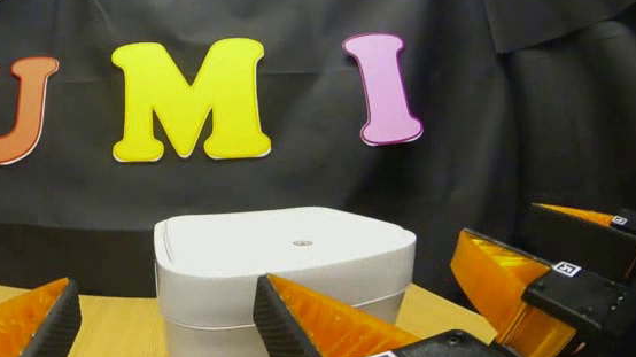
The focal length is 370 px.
(1) Find the depth of pixel (124, 129).
Solution: 675 millimeters
(2) Depth to pixel (193, 53), please.
Solution: 721 millimeters
(3) Pixel (201, 84) closer than pixel (326, 326)?
Solution: no
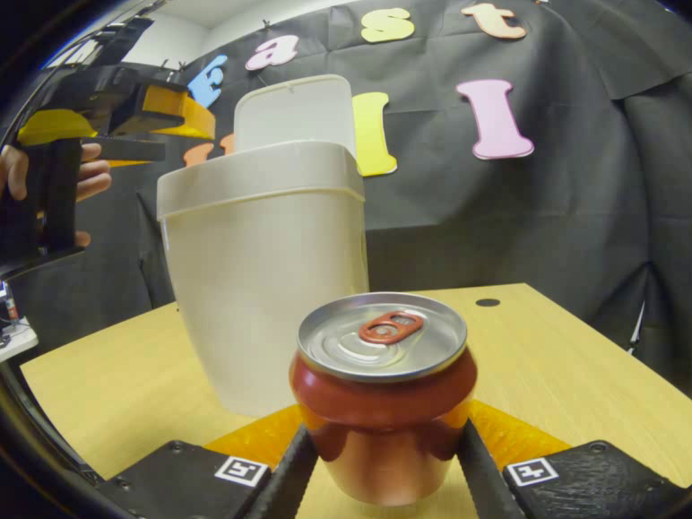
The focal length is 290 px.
(4) Find the depth of the pop can @ (385, 394).
Solution: 68 millimeters
(5) Depth to the white garbage bin @ (266, 273), please.
Solution: 229 millimeters
(6) The wooden table @ (576, 372) closer than pixel (530, 298)?
Solution: yes
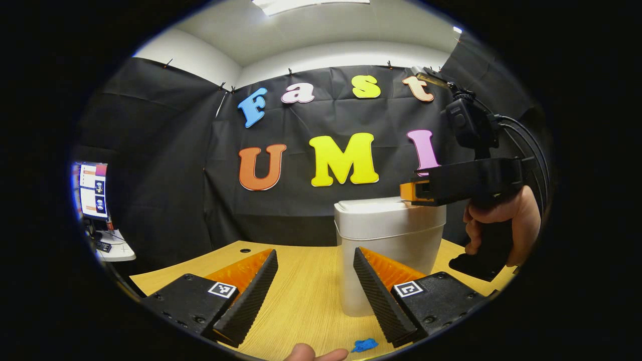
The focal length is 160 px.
(7) Find the depth of the wooden desk @ (301, 301).
Solution: 298 millimeters
(8) Depth to pixel (331, 259), please.
Solution: 554 millimeters
(9) Pixel (270, 122) closer than the garbage bin @ (388, 240)?
Solution: no
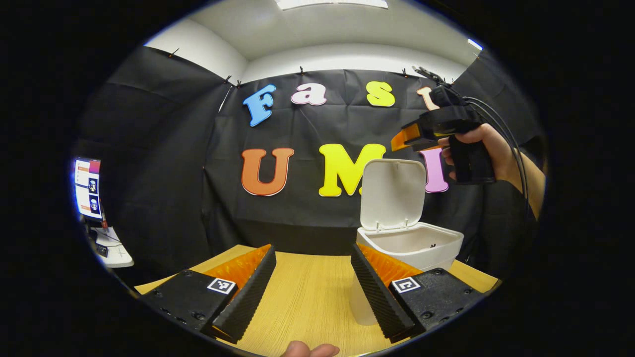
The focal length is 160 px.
(10) Find the depth of pixel (228, 268).
Solution: 85 millimeters
(11) Depth to pixel (311, 103), please.
Solution: 818 millimeters
(12) Pixel (391, 122) closer than pixel (301, 297)?
Solution: no
